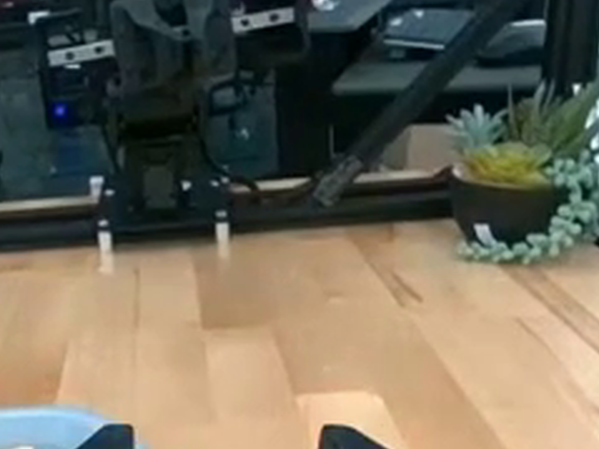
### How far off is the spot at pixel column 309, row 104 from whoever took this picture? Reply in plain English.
Approximately 1.242m.

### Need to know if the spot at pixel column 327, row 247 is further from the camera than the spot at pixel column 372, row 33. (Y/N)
N

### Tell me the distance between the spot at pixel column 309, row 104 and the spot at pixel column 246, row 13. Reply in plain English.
0.651m

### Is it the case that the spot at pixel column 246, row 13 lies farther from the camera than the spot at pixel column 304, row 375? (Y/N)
Y

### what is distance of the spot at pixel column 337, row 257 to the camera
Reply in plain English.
I'd say 0.722m.

